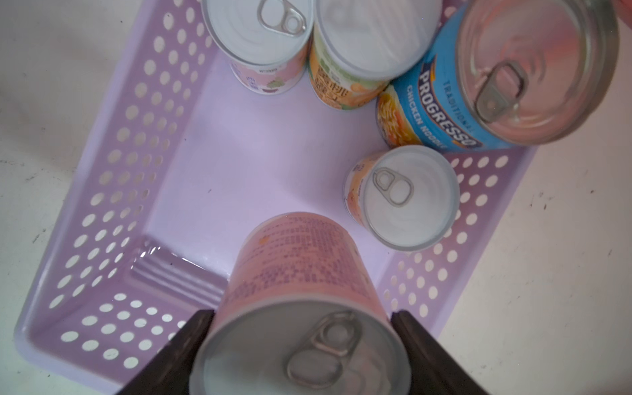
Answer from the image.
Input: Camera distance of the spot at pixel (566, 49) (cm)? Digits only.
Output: 11.8
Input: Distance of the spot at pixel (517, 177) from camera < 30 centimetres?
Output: yes
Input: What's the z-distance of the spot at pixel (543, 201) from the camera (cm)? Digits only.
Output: 25.2
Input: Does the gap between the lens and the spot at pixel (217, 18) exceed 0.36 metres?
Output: no
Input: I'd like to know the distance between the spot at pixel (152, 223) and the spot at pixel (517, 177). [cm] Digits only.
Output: 30.1
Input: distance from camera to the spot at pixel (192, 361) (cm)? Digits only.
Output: 7.5
